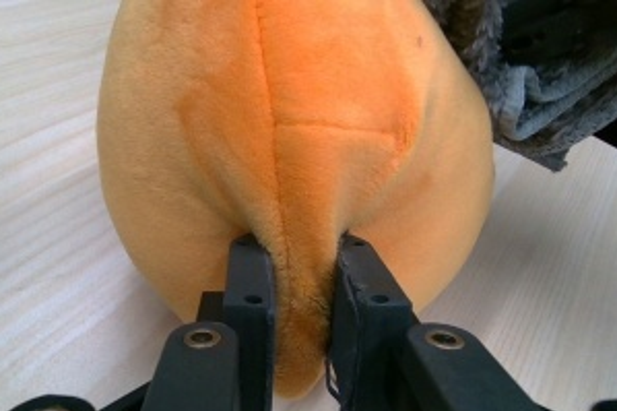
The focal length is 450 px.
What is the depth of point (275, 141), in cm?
8.2
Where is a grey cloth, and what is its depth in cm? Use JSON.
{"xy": [554, 100], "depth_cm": 14.6}
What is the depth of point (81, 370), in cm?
14.2
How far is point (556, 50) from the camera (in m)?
0.139
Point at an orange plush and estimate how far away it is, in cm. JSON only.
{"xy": [291, 127], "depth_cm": 8.1}
